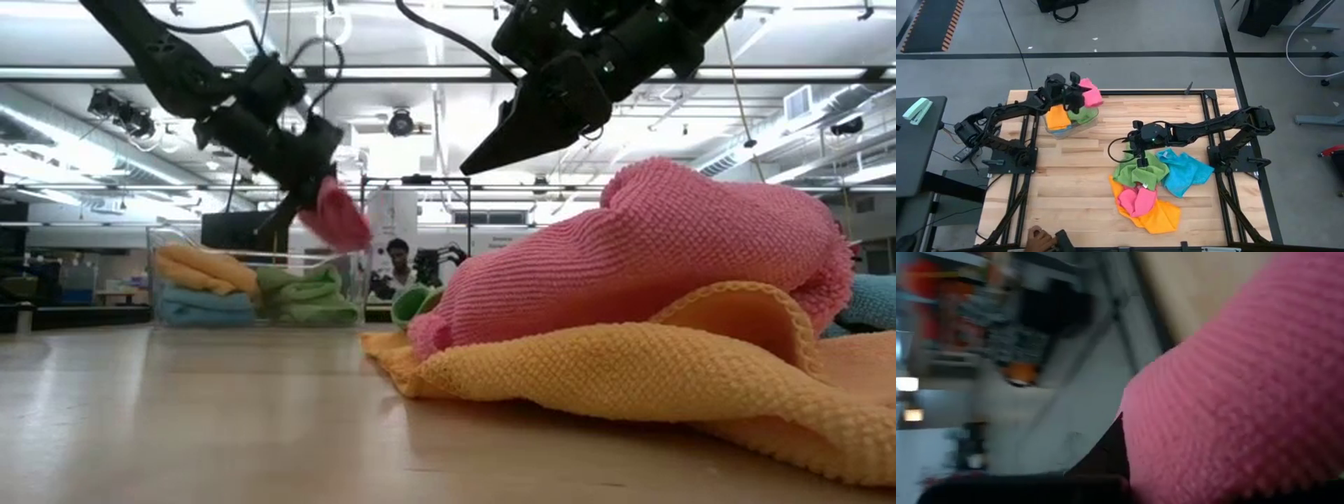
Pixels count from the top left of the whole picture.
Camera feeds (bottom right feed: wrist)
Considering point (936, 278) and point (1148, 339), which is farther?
point (936, 278)

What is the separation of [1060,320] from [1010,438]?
318.9 cm

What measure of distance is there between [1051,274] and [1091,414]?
1.544 m

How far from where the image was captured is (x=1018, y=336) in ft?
9.785

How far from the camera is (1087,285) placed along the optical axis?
8.364 ft

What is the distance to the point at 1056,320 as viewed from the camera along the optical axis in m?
2.348

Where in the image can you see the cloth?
(1254, 395)

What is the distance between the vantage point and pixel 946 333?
2.794m

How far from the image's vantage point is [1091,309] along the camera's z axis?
2462 mm

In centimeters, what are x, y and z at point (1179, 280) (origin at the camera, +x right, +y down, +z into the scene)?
(6.9, -11.3, 31.0)

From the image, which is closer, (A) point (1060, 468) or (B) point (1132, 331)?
(B) point (1132, 331)

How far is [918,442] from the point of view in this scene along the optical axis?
4.241m

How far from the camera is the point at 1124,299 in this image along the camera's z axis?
1.995m

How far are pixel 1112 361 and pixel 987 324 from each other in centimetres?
152.3

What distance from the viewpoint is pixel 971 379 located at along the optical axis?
16.048ft

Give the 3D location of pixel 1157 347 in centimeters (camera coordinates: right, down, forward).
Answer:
(4.3, -3.6, 31.4)

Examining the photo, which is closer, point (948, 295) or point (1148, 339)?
point (1148, 339)

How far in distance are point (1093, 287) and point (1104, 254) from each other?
29.5 centimetres
